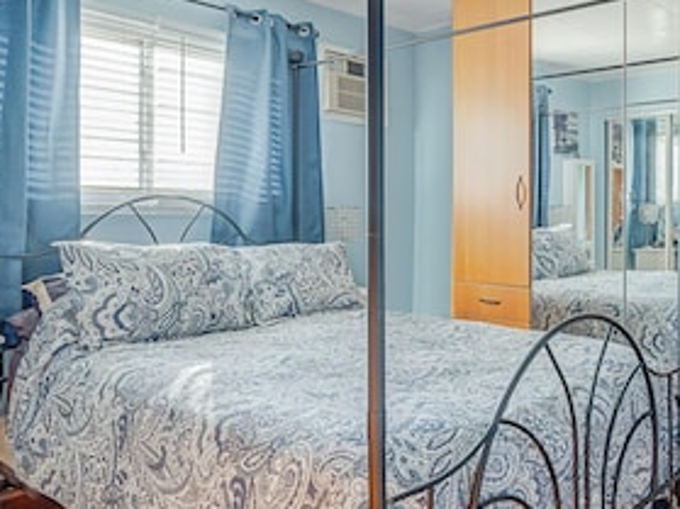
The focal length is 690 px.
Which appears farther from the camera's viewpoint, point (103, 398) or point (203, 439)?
point (103, 398)

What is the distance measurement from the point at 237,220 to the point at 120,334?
1.22 metres

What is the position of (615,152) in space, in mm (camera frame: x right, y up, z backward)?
(1388, 514, -3293)

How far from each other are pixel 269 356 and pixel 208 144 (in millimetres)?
1648

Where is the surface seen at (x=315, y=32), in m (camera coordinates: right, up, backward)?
(-0.13, 1.34, -4.12)

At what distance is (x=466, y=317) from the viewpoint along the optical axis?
4.06m

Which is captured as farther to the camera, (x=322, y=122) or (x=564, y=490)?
(x=322, y=122)

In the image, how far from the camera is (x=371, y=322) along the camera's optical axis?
1367 millimetres

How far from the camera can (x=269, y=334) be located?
2.88 metres

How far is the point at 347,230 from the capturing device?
4.25m

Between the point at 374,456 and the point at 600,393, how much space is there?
104 centimetres

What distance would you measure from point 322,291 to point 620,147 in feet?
5.38

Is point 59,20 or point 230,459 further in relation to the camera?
point 59,20

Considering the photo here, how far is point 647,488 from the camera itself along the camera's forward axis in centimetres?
226

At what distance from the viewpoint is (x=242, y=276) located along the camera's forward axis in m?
3.14

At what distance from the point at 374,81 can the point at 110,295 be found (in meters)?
1.69

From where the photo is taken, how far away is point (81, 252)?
9.19 ft

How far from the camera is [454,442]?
5.38ft

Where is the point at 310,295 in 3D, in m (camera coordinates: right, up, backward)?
(-0.12, -0.19, -3.37)

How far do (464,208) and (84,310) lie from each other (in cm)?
224

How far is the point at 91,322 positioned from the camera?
2.65m

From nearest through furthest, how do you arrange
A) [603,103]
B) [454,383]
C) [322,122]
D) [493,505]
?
[493,505] < [454,383] < [603,103] < [322,122]

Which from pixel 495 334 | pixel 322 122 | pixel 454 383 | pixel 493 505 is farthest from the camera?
pixel 322 122
